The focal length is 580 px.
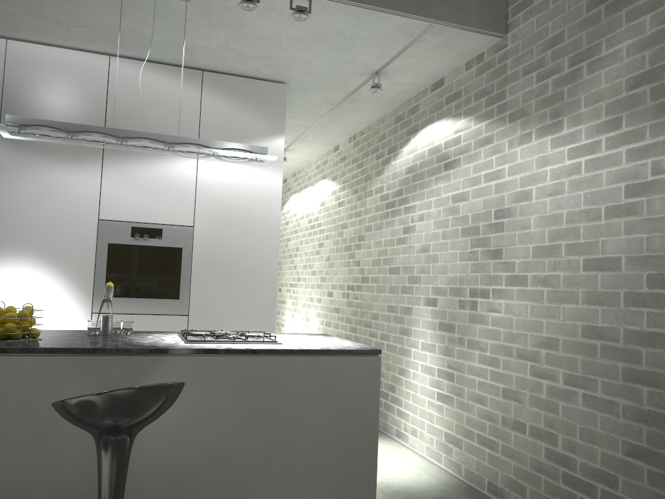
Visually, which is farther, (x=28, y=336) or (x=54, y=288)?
(x=54, y=288)

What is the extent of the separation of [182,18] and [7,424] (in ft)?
8.71

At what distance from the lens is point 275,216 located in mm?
4773

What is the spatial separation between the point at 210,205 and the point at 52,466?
8.25 ft

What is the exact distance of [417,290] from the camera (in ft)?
15.6

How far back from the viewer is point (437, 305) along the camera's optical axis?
4.45 meters

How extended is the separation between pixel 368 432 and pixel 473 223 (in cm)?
177

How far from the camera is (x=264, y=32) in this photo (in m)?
3.93

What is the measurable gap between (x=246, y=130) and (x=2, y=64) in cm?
181

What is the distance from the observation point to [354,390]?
2914 mm

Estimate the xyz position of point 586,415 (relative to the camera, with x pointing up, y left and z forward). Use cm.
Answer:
(-85, -130, 295)

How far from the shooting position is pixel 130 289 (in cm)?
437

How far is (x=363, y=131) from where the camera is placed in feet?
20.1

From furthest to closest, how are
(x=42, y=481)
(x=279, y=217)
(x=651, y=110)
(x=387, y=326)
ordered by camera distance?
1. (x=387, y=326)
2. (x=279, y=217)
3. (x=651, y=110)
4. (x=42, y=481)

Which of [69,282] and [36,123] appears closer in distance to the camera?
[36,123]

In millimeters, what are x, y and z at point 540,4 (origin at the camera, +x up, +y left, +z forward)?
(1486, -1265, 3501)

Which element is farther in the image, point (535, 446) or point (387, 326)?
point (387, 326)

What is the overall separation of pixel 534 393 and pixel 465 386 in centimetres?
74

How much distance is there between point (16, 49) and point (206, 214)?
70.6 inches

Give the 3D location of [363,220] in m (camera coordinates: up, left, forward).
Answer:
(0.30, -0.32, 5.99)

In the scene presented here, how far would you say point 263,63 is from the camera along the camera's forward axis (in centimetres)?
449

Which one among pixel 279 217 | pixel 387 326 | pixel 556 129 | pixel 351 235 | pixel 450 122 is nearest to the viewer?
pixel 556 129

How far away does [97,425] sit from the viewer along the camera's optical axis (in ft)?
6.43
